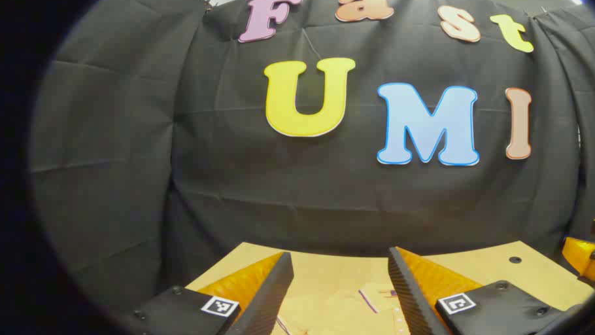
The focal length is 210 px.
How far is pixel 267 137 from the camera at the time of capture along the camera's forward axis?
75.9 cm

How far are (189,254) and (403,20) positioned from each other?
1.567 metres

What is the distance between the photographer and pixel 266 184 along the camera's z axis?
2.514ft

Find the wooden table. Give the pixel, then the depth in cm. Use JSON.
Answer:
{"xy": [496, 264], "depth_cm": 36.5}

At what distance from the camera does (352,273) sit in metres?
0.539

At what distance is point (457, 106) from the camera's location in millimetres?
531

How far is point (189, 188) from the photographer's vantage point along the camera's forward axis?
0.861 metres

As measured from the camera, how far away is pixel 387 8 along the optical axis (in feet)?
1.899

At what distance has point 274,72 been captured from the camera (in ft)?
2.439

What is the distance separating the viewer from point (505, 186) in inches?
18.59

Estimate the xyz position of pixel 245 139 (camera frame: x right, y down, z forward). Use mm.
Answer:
(-203, -120, 783)

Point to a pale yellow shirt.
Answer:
(339, 329)

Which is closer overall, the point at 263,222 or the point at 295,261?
the point at 295,261

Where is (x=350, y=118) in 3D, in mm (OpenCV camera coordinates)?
(176, -189, 676)

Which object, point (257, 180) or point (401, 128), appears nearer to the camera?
point (401, 128)

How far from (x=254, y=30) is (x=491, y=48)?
106.9 centimetres

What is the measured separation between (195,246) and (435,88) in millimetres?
1284

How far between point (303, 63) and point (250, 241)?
82.7cm
